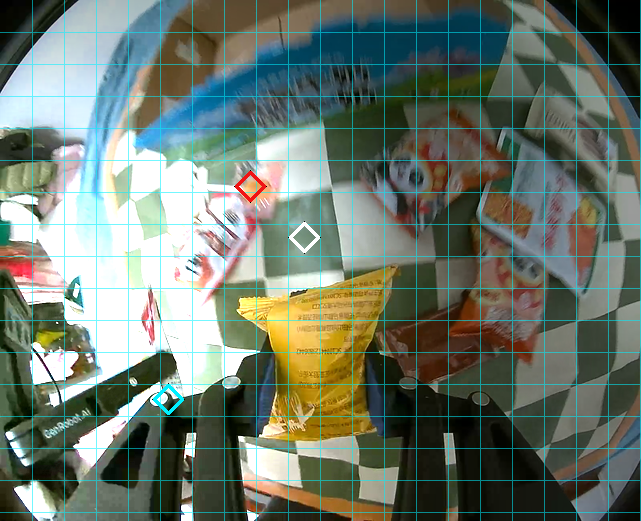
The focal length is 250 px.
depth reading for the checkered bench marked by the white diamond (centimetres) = 19.6
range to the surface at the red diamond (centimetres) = 21.2
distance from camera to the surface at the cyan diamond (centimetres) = 6.5
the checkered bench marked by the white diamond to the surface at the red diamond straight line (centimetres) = 7.4
